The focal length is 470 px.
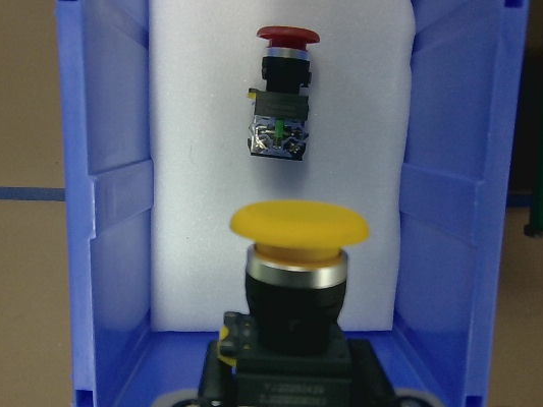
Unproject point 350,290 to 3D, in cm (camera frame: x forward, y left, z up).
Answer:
(33.3, -5.5, -6.1)

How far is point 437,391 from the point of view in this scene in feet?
0.862

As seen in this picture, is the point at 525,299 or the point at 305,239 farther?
the point at 525,299

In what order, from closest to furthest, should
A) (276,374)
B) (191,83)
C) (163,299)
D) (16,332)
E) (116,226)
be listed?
(276,374), (116,226), (191,83), (163,299), (16,332)

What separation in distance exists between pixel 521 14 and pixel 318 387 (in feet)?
0.579

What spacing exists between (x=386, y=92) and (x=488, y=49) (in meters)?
0.100

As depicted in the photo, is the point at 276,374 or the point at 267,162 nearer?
the point at 276,374

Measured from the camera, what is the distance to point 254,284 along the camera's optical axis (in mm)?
134

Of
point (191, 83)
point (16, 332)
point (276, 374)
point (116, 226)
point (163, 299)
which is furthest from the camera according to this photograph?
point (16, 332)

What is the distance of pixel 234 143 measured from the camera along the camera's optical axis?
0.314 meters

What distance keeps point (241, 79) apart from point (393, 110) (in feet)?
0.335

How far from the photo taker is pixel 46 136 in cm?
34.0

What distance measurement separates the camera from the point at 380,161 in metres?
0.319

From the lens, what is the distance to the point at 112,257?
0.247 metres

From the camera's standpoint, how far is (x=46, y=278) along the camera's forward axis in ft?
1.164

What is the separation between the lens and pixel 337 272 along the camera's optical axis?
131 mm

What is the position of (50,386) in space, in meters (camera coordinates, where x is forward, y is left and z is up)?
(0.368, 0.174, -0.144)

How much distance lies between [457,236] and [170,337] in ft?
0.652

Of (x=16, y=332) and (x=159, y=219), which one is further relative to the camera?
(x=16, y=332)

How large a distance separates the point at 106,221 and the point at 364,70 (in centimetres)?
18.8

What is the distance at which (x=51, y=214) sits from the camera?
34.8 cm

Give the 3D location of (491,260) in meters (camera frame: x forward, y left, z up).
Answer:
(0.222, -0.102, -0.027)

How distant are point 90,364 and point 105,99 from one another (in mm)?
130
